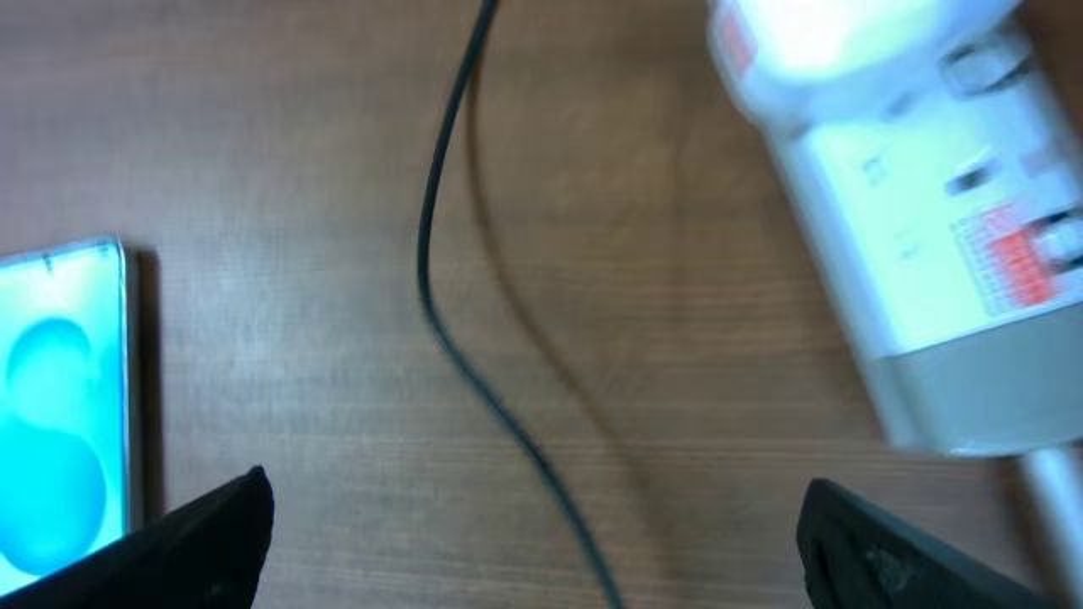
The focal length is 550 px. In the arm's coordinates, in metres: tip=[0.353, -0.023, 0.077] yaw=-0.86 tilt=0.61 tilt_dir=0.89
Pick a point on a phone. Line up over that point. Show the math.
Phone: at (70, 413)
Where the gripper would land: (569, 454)
Error right in the image ≈ -0.184 m
Error up in the image ≈ 0.010 m
Image right, in the arm's axes = (cos(yaw), sin(yaw)) = (cos(-0.86), sin(-0.86)) = (0.652, -0.758)
Image up, in the arm's axes = (-sin(yaw), cos(yaw)) = (0.758, 0.652)
Move = error right * image right + error up * image up = -0.184 * (0.652, -0.758) + 0.010 * (0.758, 0.652) = (-0.112, 0.146) m
Target = tip + move = (0.353, -0.023) + (-0.112, 0.146) = (0.241, 0.123) m
Distance to move = sqrt((-0.112)^2 + 0.146^2) = 0.184 m
Lined up to begin with (within 0.02 m)? 0.184 >= 0.02, so no
